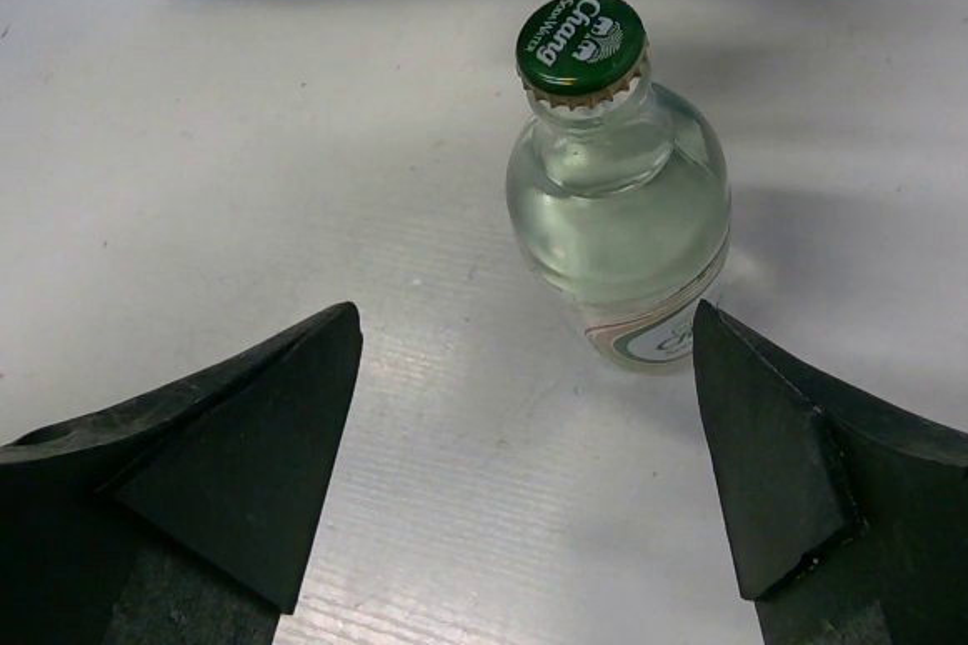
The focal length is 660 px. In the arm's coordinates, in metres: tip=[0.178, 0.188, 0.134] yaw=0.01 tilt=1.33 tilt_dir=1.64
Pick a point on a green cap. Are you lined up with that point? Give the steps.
Green cap: at (583, 44)
Where the gripper would land if lowered straight down: (615, 425)
Offset right in the picture ≈ 0.021 m, ignoring height (the point only appears left of the landing spot because of the viewpoint)
Offset up in the picture ≈ 0.047 m
Picture right, in the arm's axes = (cos(yaw), sin(yaw)) = (cos(0.01), sin(0.01)) = (1.000, 0.010)
Picture up, in the arm's axes = (-sin(yaw), cos(yaw)) = (-0.010, 1.000)
Move = offset right · picture right + offset up · picture up = 0.021 · (1.000, 0.010) + 0.047 · (-0.010, 1.000) = (0.021, 0.047) m
New position = tip + move = (0.178, 0.188) + (0.021, 0.047) = (0.199, 0.235) m
Distance to move = √(0.021² + 0.047²) = 0.051 m
Lined up (within 0.02 m)? 0.051 ≥ 0.02, so no
